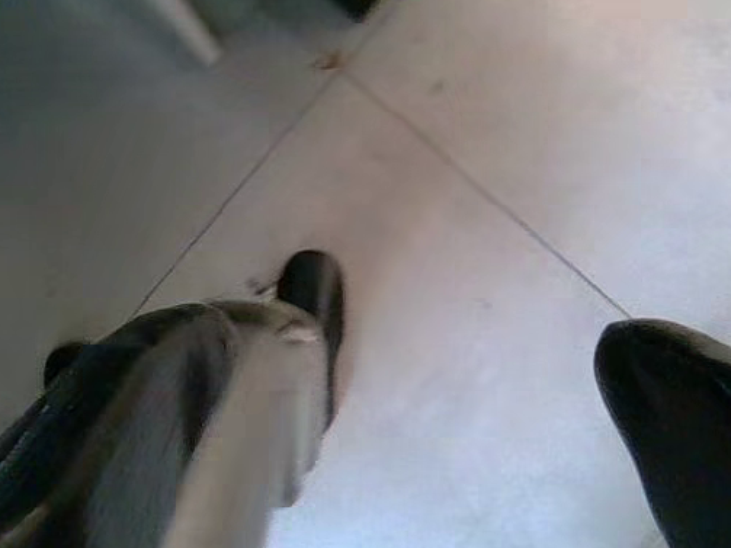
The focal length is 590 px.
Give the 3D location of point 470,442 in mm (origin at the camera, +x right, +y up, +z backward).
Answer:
(112, -181, -630)

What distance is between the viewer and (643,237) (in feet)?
2.025

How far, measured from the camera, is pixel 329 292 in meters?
0.599

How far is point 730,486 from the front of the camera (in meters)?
0.071

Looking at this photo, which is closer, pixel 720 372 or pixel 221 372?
pixel 720 372

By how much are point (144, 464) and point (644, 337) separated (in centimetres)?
7.4

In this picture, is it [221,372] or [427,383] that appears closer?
[221,372]

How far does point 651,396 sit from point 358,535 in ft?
2.011

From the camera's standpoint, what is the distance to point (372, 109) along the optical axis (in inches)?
24.27

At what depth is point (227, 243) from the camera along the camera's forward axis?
0.630m

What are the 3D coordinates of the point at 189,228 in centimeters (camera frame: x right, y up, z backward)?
(-19.0, 4.9, -63.4)

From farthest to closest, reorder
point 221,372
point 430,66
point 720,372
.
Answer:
1. point 430,66
2. point 221,372
3. point 720,372

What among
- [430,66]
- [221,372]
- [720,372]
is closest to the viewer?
[720,372]

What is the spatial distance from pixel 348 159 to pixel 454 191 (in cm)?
11.7

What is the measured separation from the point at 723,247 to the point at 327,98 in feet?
1.466

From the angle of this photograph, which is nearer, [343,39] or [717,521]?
[717,521]

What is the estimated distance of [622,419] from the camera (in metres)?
0.098

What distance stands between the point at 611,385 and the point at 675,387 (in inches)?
0.75

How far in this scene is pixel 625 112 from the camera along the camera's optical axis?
614 millimetres

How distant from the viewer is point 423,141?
2.021ft

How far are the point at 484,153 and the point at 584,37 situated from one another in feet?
0.531

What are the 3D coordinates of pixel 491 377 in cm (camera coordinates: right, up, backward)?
(13.5, -11.0, -62.6)

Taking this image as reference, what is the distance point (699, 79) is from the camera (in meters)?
0.615
